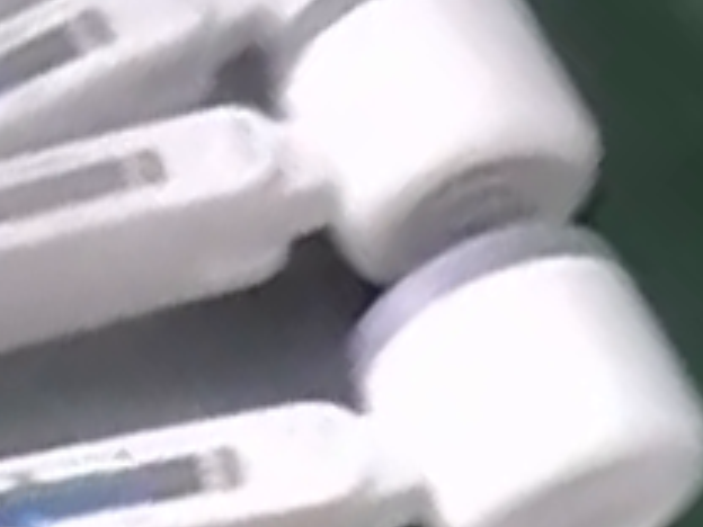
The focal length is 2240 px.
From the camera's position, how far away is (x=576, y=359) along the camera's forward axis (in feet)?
1.417

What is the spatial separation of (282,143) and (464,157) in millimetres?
37

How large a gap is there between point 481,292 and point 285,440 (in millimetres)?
48

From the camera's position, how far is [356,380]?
0.439 metres

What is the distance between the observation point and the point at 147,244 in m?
0.466

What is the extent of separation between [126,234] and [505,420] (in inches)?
3.54

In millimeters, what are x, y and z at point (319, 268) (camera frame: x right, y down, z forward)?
(-7, 1, 503)

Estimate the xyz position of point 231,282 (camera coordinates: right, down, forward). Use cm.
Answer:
(-2.6, 0.4, 48.2)

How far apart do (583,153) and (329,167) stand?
0.177ft

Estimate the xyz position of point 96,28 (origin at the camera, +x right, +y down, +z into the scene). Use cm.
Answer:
(-5.4, -5.0, 47.8)

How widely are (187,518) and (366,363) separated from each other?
0.050 meters

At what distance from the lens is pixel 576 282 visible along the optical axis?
43.7cm

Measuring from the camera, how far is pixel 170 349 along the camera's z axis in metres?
0.494

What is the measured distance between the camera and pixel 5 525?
16.25 inches

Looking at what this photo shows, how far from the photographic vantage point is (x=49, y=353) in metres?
0.484

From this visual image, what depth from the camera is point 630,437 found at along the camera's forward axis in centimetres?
43.3

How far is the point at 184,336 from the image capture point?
494 mm
